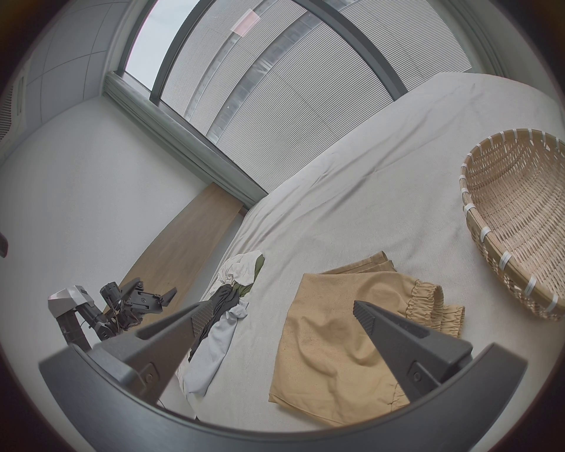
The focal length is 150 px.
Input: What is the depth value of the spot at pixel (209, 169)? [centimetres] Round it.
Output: Looking through the camera, the spot at pixel (209, 169) is about 128 centimetres away.
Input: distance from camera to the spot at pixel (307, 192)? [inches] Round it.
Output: The spot at pixel (307, 192) lies at roughly 27 inches from the camera.
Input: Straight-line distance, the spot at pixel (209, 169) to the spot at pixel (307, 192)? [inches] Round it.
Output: The vector from the spot at pixel (209, 169) to the spot at pixel (307, 192) has a length of 41 inches.
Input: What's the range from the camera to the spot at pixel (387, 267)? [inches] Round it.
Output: From the lens, the spot at pixel (387, 267) is about 8 inches away.
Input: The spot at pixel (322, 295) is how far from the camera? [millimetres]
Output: From the lens, the spot at pixel (322, 295) is about 249 millimetres away.
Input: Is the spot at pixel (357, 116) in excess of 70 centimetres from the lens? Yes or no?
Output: Yes
